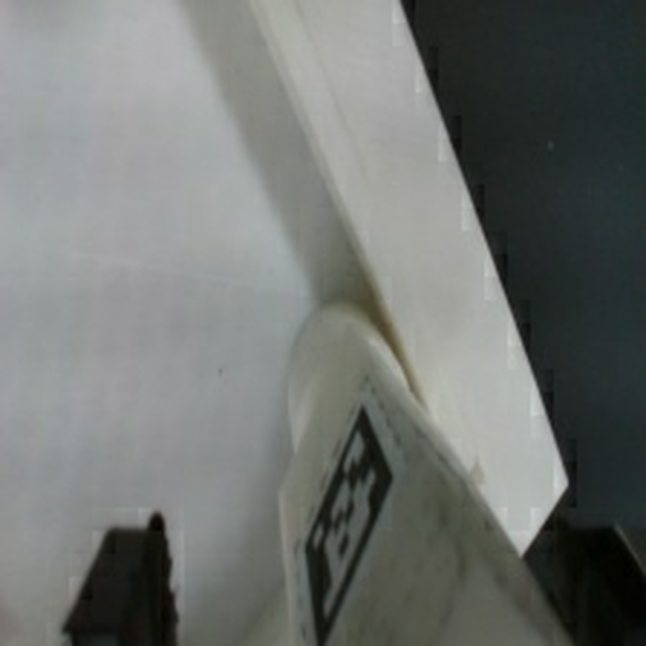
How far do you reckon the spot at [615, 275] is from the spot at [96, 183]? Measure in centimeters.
17.1 cm
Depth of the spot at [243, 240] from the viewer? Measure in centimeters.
13.8 cm
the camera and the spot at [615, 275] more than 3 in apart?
Yes
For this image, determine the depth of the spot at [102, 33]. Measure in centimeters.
12.3 cm
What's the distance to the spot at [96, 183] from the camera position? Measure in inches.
5.1 in
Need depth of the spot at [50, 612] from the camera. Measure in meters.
0.143 m
